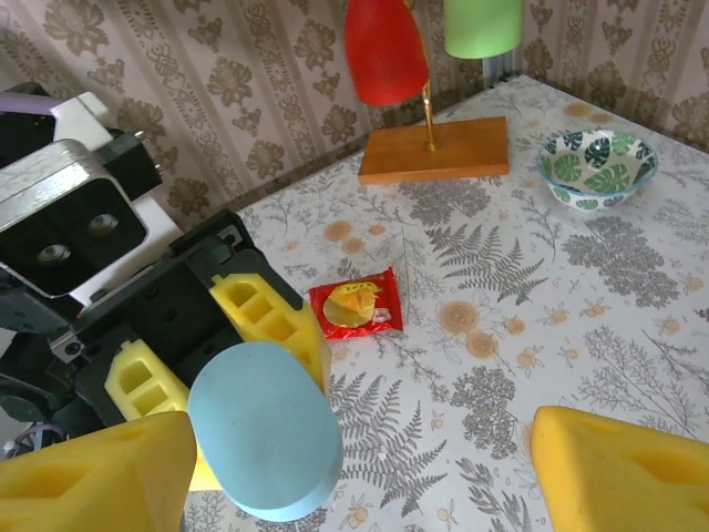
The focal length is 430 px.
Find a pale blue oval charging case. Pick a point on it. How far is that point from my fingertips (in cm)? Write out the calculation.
Where the fingertips would meet: at (363, 430), depth ≈ 9.3 cm
Pale blue oval charging case: at (264, 423), depth ≈ 13.3 cm
Forward = object depth - fingertip depth = 13.3 - 9.3 = 4.0 cm
Right of the fingertips ≈ -3.0 cm
Down from the fingertips ≈ 1.3 cm
Total distance = √(forward² + right² + down²) = √(4.0² + (-3.0)² + 1.3²) = 5.2 cm
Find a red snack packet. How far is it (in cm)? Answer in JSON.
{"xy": [360, 307], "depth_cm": 47.7}
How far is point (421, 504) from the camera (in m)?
0.35
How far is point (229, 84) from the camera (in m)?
0.64
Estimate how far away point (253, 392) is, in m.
0.14
